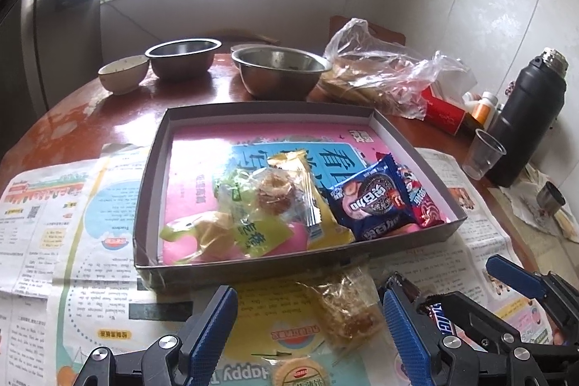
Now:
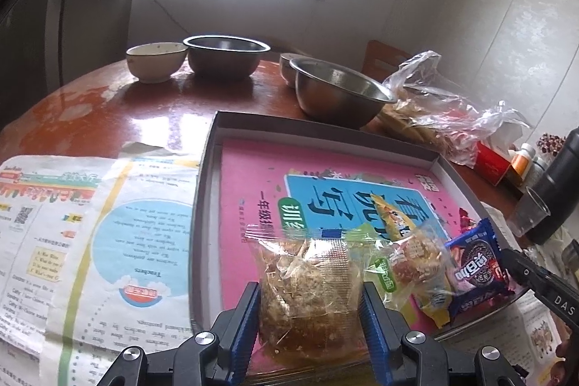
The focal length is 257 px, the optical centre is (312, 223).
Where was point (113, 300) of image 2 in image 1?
[97, 248]
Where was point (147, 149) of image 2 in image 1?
[121, 147]
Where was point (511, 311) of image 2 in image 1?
[452, 245]
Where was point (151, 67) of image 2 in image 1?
[121, 81]
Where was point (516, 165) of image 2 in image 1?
[477, 114]
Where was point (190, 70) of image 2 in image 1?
[155, 77]
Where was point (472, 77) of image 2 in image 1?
[438, 38]
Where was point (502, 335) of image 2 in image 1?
[437, 266]
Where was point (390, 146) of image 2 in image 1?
[320, 109]
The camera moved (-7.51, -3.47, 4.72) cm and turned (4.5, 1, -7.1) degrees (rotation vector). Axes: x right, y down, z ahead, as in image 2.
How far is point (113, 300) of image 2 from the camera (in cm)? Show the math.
In image 1: (97, 248)
Lens distortion: too large to triangulate
Depth ≈ 11.6 cm
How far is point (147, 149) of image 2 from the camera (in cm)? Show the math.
In image 1: (121, 147)
Lens distortion: too large to triangulate
Depth ≈ 20.9 cm
